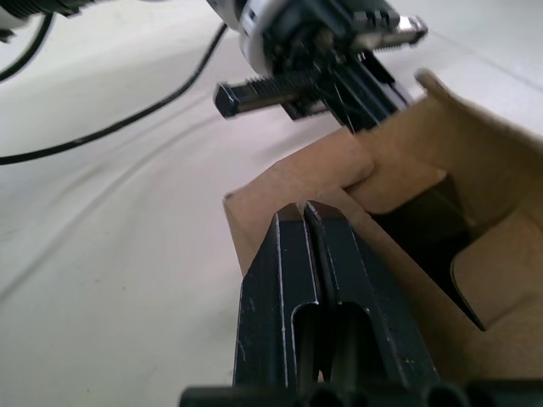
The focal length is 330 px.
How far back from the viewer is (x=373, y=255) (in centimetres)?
7.5

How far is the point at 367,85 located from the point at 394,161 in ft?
0.167

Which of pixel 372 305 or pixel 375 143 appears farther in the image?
pixel 375 143

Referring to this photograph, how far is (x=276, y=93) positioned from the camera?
144mm

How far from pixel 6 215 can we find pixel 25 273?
5.1 cm

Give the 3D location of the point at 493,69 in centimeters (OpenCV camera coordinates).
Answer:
(16.6, -10.1, 24.4)

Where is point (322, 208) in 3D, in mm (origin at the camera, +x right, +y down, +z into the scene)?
(15, 1, 99)

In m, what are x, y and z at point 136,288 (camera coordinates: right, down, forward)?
(-0.067, 0.042, 0.164)

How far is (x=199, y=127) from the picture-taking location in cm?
23.2

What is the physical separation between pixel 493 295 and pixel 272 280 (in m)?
0.057

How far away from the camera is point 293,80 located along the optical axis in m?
0.151

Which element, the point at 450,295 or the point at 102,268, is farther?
the point at 102,268

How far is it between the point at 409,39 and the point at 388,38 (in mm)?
22

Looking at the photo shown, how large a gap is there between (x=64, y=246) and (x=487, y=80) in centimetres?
30.1

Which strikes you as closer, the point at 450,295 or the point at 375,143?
the point at 450,295

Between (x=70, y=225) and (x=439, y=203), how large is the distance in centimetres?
19.3

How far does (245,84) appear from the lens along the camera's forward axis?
0.450 ft

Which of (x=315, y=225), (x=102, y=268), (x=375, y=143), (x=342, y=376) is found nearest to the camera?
(x=342, y=376)

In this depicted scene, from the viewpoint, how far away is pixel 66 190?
21.0cm

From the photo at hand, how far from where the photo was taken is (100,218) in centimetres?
19.4

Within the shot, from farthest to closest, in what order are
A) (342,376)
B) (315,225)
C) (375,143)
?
(375,143)
(315,225)
(342,376)

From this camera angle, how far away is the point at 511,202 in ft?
0.307

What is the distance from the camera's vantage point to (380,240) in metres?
0.092
